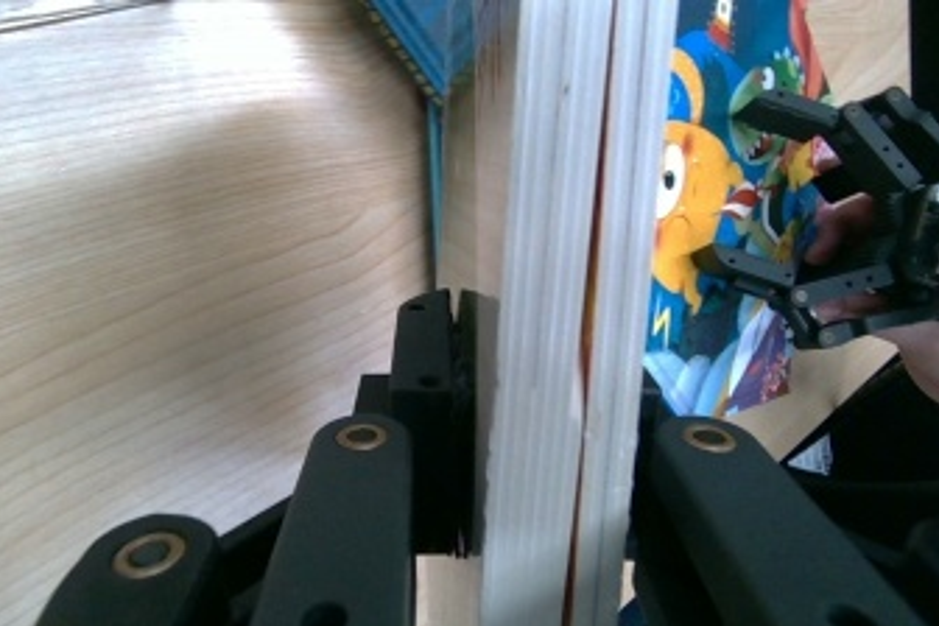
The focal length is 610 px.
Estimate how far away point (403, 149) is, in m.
0.235
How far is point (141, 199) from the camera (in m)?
0.187
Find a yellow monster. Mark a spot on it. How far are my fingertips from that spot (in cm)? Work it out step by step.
Where the fingertips would meet: at (489, 346), depth ≈ 11.2 cm
Yellow monster: at (700, 171), depth ≈ 29.2 cm
Forward = object depth - fingertip depth = 29.2 - 11.2 = 18.0 cm
Right of the fingertips ≈ 11.8 cm
Down from the fingertips ≈ -8.1 cm
Straight-line distance = √(forward² + right² + down²) = √(18.0² + 11.8² + (-8.1)²) = 23.0 cm
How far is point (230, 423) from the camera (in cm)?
21.0
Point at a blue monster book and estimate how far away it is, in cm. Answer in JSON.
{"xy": [739, 197], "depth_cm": 31.3}
